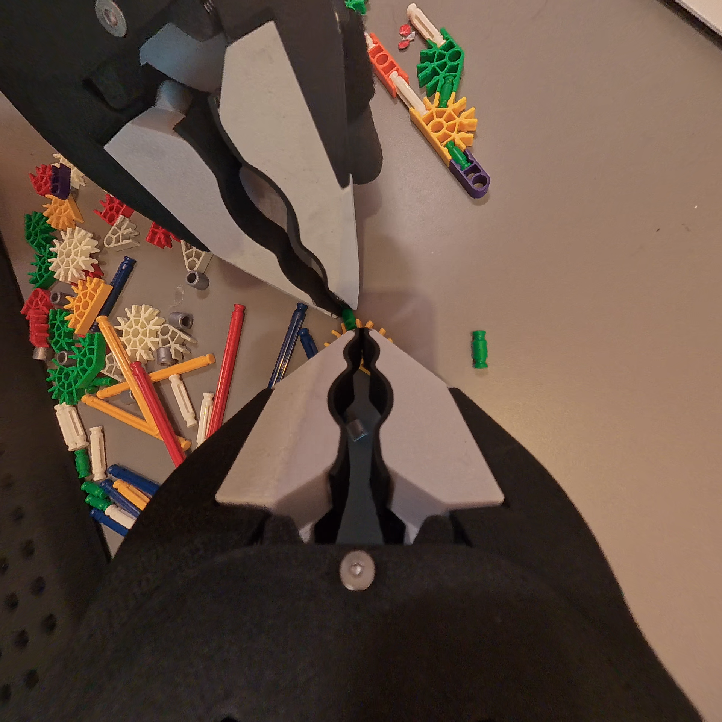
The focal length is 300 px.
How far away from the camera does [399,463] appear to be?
72 millimetres

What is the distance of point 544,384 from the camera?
13.7 centimetres

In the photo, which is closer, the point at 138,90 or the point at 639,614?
the point at 138,90

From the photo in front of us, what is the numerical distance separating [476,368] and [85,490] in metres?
0.245

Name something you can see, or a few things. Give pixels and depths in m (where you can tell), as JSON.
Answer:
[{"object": "yellow connector", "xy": [367, 324]}, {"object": "small built assembly", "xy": [445, 121], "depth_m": 0.156}]

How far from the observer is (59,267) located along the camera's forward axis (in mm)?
206

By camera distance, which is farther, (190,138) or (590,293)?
(590,293)

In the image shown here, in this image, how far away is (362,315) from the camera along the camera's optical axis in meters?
0.162

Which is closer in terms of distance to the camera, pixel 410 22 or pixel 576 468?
pixel 576 468

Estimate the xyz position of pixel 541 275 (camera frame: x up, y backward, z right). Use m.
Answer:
(0.040, -0.142, 0.084)

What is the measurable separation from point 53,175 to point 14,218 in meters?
0.063

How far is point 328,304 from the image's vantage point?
149 mm

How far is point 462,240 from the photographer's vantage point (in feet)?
0.500

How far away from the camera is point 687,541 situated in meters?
0.120

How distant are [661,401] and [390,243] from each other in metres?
0.140

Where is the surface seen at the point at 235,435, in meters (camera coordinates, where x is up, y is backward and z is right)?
(-0.019, -0.078, -0.032)

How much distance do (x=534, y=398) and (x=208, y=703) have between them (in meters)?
0.143

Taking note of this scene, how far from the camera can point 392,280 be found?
16.0cm
